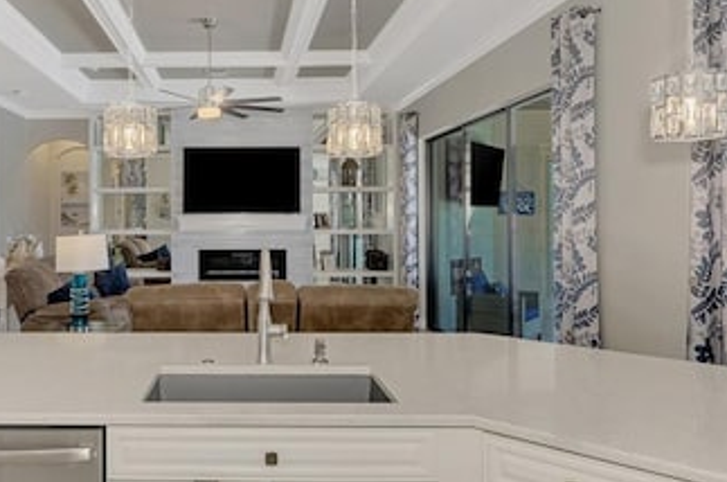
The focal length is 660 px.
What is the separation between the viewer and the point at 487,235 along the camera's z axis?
603 cm

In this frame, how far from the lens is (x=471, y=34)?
5.22 metres

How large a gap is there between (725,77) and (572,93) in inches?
67.9

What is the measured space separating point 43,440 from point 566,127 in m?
3.20

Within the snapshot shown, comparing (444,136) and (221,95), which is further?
(444,136)

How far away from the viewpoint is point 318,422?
1737 millimetres

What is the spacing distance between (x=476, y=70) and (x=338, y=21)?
1210 millimetres

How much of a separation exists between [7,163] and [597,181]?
6479 millimetres

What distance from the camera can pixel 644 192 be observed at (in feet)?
11.7

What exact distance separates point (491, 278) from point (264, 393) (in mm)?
4006

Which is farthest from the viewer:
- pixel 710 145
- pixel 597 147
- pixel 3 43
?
pixel 3 43

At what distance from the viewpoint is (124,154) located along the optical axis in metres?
3.00

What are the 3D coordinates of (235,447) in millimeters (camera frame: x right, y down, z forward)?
(-341, 534, 1711)

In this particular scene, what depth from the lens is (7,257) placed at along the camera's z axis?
258 inches

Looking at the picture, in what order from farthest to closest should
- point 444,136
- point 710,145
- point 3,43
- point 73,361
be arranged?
point 444,136, point 3,43, point 710,145, point 73,361

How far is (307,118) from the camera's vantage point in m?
7.97

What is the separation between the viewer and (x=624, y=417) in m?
1.87

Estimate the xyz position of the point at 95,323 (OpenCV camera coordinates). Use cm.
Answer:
(-224, 69, 521)

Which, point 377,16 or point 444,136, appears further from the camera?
point 444,136

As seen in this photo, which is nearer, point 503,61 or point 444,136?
point 503,61

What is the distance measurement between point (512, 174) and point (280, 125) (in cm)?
344

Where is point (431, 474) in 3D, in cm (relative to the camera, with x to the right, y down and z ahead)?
(15, 60, 181)

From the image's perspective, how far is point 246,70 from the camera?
6.98m
